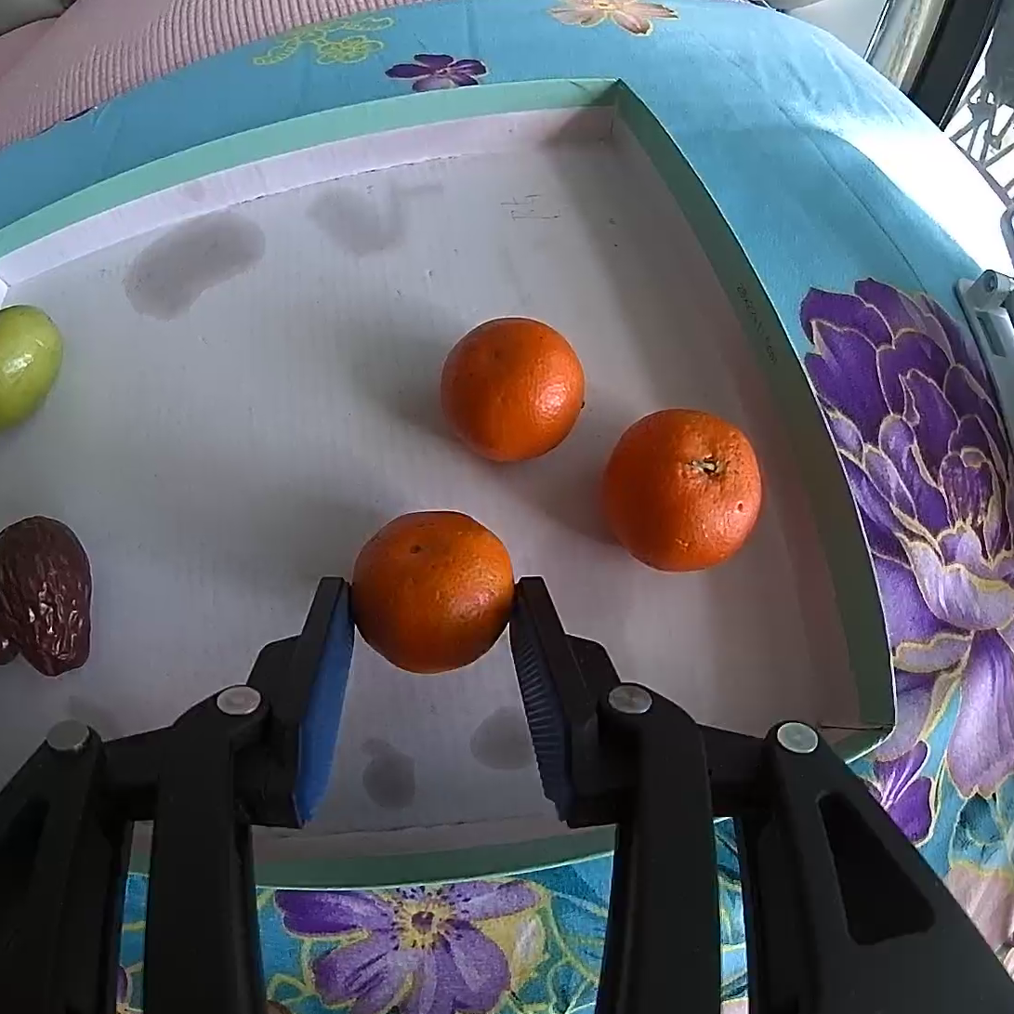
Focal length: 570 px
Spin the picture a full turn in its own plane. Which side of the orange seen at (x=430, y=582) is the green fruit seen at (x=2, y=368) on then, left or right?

left

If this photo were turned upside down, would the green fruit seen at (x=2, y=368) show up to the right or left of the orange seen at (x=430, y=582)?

right

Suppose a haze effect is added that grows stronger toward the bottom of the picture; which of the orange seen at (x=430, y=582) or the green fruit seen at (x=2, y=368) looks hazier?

the orange

